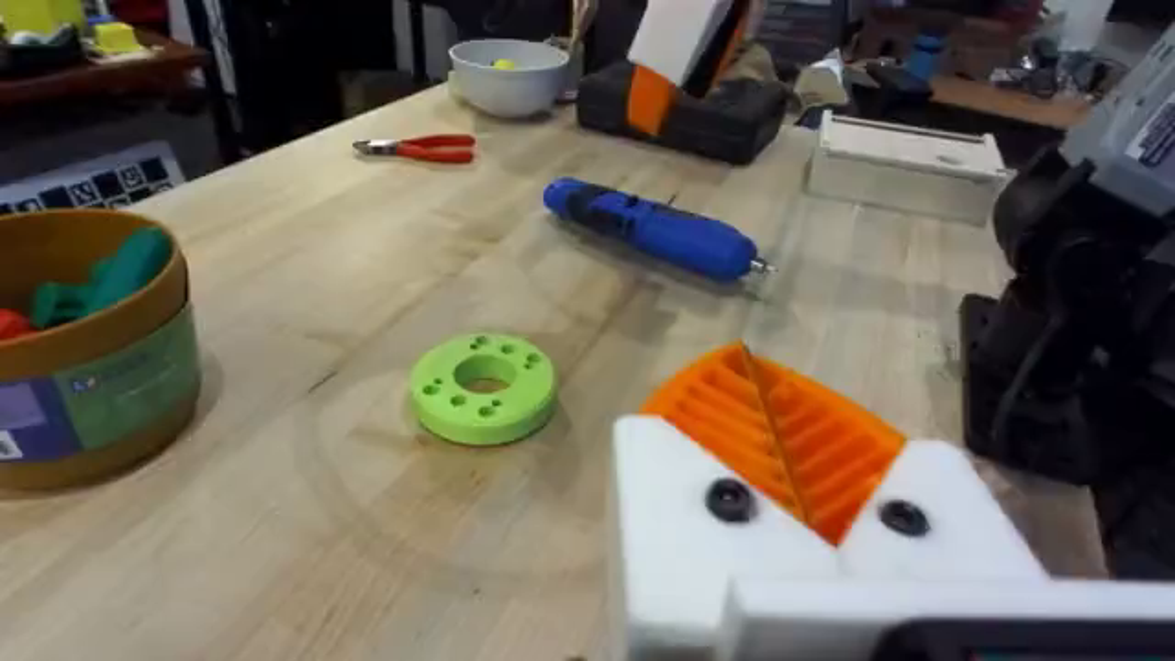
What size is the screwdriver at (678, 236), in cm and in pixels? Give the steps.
Actual span ~ 21.9 cm
Edges: (547, 186), (770, 271)
Span in the image = sqrt((770 - 547)**2 + (271 - 186)**2) = 239 px
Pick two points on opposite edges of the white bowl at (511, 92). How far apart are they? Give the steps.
Actual span ~ 13.7 cm
Edges: (454, 78), (564, 78)
Span in the image = 564 - 454 = 110 px
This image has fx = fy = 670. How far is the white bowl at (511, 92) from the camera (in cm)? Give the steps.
Depth = focal length * actual span / span in the image = 670 * 13.7 / 110 = 83.4 cm
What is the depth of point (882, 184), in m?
0.705
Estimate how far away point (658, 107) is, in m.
0.375
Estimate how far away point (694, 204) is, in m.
0.685
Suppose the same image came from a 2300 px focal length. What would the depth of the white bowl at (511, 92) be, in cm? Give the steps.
Depth = focal length * actual span / span in the image = 2300 * 13.7 / 110 = 286.5 cm
